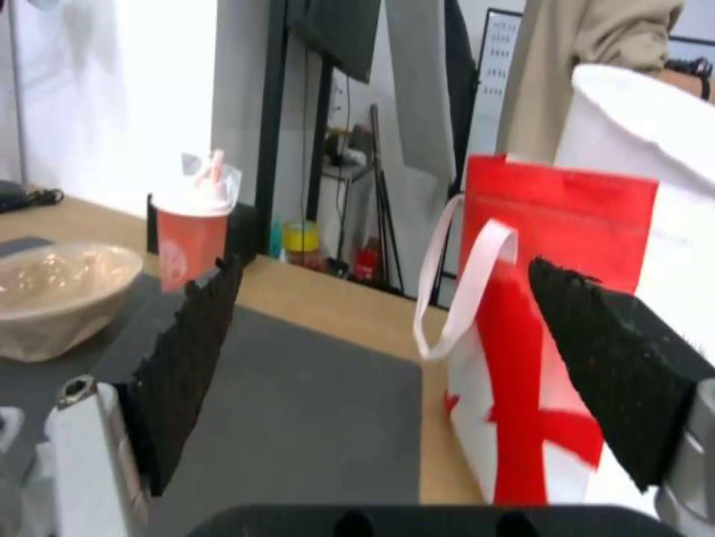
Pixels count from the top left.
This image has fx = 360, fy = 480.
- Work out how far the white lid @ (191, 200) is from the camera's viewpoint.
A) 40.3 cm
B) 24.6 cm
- A) 40.3 cm
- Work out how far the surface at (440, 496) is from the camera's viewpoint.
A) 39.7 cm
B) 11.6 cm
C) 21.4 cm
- A) 39.7 cm
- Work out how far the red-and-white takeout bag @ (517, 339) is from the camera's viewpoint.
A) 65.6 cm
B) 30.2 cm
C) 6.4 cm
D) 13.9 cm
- B) 30.2 cm
